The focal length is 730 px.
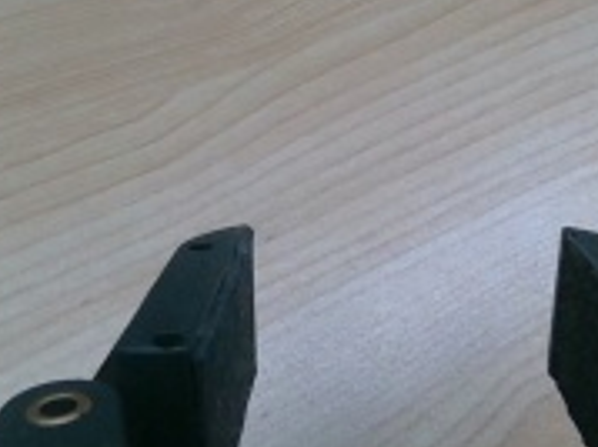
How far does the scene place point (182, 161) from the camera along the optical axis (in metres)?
0.190

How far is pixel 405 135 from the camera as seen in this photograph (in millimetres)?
191

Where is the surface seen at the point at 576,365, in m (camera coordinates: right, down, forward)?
(0.038, 0.019, 0.097)

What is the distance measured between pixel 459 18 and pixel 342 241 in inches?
3.47

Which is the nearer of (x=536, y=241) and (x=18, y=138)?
(x=536, y=241)

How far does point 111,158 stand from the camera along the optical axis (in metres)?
0.191

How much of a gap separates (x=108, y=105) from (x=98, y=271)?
0.177 ft

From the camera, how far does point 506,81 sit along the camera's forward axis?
201 millimetres

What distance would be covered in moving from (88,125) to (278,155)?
53 mm

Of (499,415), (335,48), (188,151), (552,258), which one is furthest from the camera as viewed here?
(335,48)

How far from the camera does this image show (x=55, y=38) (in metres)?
0.220

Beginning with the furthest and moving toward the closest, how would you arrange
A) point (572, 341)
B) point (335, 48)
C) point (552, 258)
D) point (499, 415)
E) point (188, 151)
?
1. point (335, 48)
2. point (188, 151)
3. point (552, 258)
4. point (499, 415)
5. point (572, 341)

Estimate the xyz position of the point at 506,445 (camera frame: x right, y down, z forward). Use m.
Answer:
(0.042, 0.045, 0.142)

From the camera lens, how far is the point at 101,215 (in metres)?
0.181

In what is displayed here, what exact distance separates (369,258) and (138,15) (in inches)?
4.37

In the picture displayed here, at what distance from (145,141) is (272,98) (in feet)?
0.119

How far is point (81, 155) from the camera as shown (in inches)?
7.60

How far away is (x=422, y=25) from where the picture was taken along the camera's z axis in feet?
0.709

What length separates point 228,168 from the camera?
0.188m

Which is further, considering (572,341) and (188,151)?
(188,151)

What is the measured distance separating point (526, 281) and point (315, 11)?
0.107 metres

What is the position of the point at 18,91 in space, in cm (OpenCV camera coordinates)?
(-7.8, -3.7, 20.8)

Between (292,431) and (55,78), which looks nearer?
(292,431)
